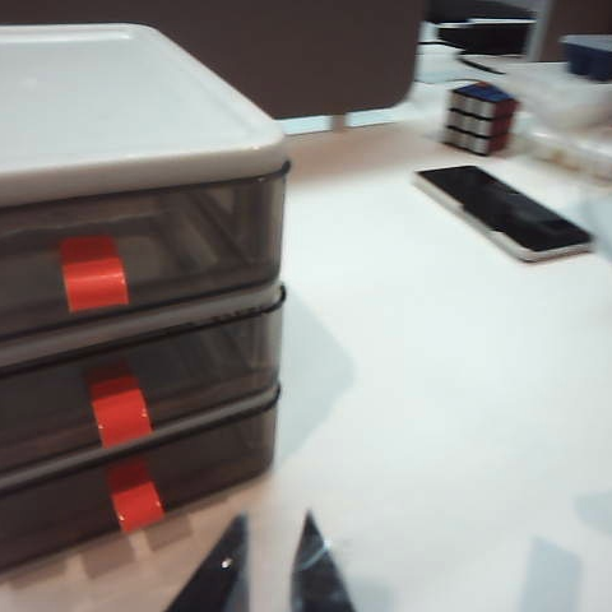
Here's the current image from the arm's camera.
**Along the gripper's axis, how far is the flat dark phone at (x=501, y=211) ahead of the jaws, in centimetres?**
The gripper's remaining advance to be level with the flat dark phone at (x=501, y=211) is 41.3 cm.

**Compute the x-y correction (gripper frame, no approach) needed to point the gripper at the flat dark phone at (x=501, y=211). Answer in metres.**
To line the gripper up with the flat dark phone at (x=501, y=211) in its own frame, it should move 0.150 m right and 0.089 m down.

